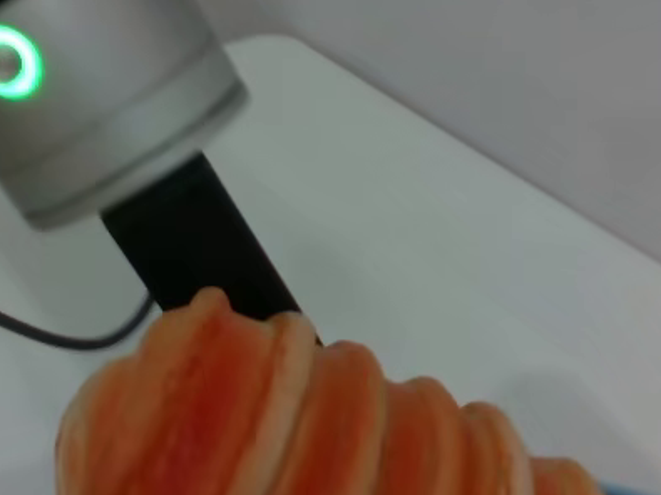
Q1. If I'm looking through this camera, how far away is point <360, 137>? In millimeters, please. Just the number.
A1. 619

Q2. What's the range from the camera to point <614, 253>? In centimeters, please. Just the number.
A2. 53

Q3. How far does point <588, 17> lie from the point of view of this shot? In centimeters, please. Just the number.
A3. 49

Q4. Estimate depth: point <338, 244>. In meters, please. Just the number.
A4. 0.53

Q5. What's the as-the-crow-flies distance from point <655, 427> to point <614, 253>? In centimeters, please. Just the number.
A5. 12

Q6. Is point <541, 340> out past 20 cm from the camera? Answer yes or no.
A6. Yes.

